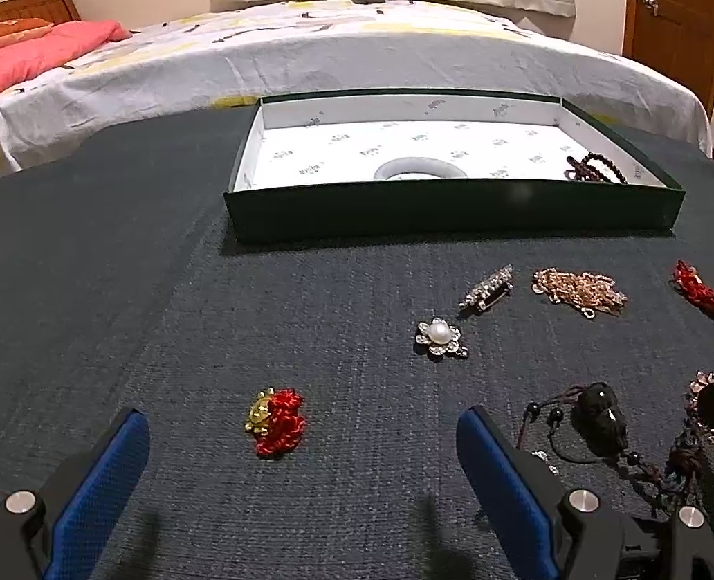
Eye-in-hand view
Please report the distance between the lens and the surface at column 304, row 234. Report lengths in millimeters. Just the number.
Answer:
243
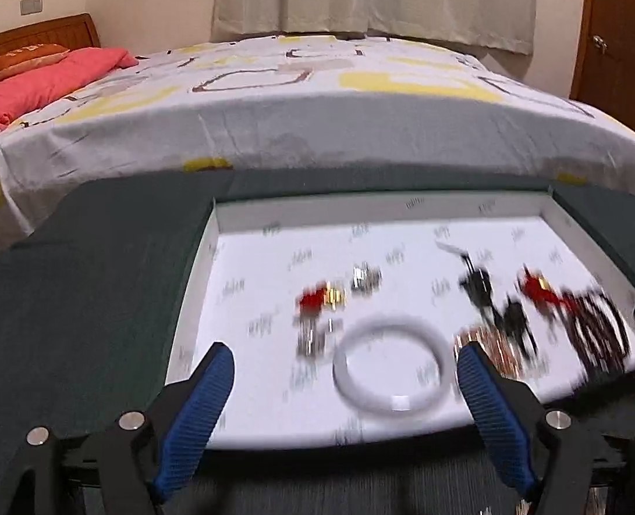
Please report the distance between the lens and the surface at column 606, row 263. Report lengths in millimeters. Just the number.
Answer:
228
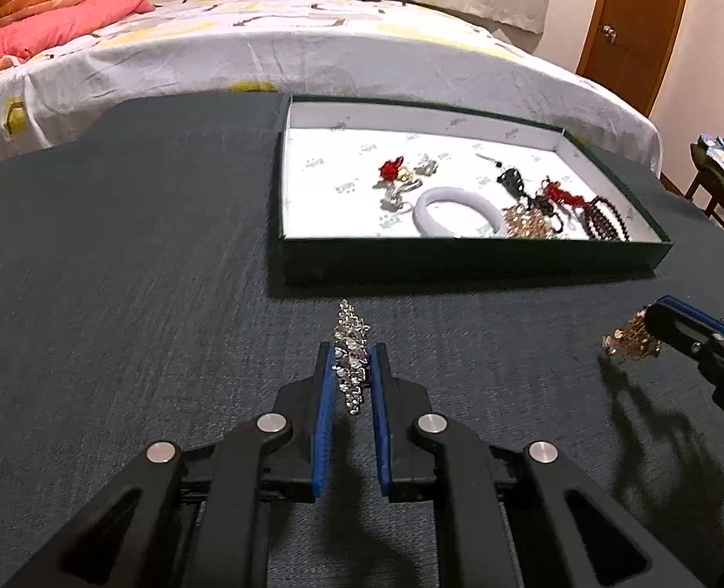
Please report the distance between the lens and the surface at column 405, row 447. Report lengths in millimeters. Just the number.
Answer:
76
